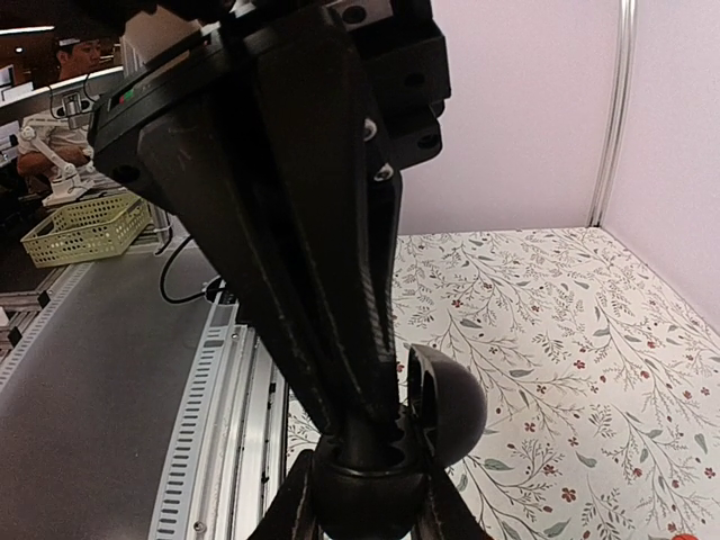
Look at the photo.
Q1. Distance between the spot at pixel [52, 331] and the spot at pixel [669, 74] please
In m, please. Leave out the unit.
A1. 1.250

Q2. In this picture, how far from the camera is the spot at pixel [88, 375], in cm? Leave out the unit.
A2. 43.5

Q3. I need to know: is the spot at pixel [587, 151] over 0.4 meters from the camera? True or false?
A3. True.

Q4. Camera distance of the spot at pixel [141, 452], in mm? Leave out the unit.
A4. 344

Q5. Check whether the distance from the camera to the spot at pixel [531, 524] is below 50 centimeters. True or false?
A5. True.

